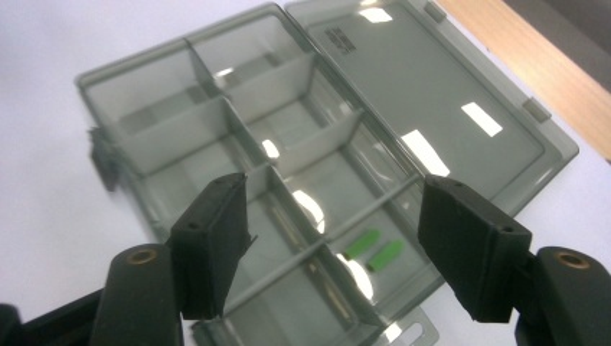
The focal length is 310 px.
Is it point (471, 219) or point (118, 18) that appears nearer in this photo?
point (471, 219)

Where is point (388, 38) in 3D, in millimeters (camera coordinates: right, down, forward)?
(68, -110, 254)

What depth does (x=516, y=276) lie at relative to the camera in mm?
68

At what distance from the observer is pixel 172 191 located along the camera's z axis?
0.190m

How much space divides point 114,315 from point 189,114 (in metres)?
0.134

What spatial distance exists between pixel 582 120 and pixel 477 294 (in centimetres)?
29.3

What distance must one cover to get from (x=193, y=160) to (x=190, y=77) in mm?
59

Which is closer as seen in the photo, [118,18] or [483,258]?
[483,258]

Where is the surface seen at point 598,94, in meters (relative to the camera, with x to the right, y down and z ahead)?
(0.271, -0.072, 0.287)

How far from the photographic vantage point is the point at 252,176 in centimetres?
16.2

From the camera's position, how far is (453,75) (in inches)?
9.72

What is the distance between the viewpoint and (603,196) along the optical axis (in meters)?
0.226

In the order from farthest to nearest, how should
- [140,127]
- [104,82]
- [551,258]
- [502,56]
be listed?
[502,56]
[140,127]
[104,82]
[551,258]

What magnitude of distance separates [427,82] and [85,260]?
25.6cm

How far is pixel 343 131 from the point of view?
190mm

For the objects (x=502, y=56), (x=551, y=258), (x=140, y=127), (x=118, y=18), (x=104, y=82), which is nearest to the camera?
(x=551, y=258)

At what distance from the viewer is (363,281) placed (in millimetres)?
182

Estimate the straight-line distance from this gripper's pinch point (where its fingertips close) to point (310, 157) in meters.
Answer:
0.084

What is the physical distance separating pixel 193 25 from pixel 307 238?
0.617ft

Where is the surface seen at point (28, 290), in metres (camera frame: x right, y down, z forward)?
(-0.145, 0.061, 0.163)

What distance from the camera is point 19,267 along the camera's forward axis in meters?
0.166

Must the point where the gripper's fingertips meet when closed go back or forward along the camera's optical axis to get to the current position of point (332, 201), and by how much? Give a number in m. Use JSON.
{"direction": "forward", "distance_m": 0.087}

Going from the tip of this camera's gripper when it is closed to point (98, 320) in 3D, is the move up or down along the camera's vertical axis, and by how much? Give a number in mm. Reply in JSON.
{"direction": "down", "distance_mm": 17}

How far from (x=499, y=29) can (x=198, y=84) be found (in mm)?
293

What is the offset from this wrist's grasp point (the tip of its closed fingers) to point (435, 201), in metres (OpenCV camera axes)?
(0.029, 0.002, -0.022)

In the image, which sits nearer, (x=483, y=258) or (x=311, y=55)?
(x=483, y=258)

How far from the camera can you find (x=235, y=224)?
0.281 feet
